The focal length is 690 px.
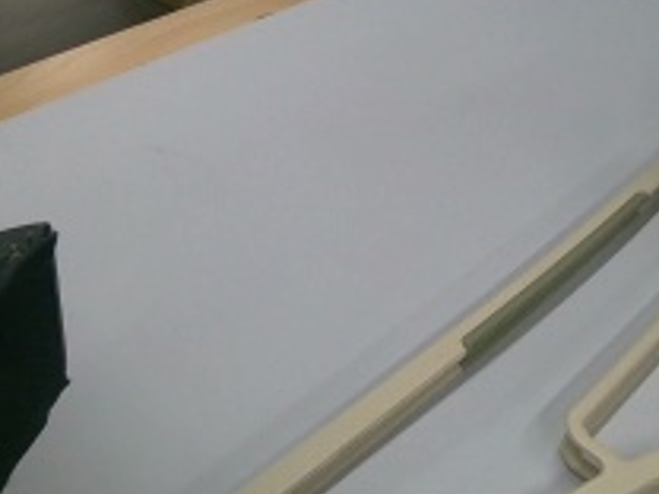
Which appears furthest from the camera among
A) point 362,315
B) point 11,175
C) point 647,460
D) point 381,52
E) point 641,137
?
point 381,52

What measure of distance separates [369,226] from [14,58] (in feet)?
5.253

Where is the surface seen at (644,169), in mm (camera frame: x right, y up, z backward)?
(185, 46, -412)

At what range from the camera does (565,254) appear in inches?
13.94

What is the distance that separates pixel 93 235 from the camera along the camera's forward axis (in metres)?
0.357

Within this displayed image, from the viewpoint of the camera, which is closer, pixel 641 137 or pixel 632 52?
pixel 641 137

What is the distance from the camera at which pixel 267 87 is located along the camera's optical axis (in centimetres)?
47.0

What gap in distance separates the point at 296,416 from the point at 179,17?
16.67 inches

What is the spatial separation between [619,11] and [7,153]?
1.578 feet

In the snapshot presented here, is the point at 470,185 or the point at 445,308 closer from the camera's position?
the point at 445,308

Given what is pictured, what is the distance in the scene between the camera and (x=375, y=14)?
1.816ft

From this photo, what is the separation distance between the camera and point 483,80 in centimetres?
47.9

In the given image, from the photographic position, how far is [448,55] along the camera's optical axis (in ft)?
1.660

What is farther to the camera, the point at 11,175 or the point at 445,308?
the point at 11,175

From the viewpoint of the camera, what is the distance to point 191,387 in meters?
0.292

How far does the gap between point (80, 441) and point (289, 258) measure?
132 mm

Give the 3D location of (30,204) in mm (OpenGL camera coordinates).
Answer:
(-167, 24, -374)

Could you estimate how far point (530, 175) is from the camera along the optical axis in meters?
0.404

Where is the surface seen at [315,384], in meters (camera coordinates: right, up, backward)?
(-0.007, -0.058, -0.295)

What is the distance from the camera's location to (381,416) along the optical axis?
0.283 metres

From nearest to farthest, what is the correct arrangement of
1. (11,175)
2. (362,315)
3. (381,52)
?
(362,315)
(11,175)
(381,52)

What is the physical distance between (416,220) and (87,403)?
7.49 inches
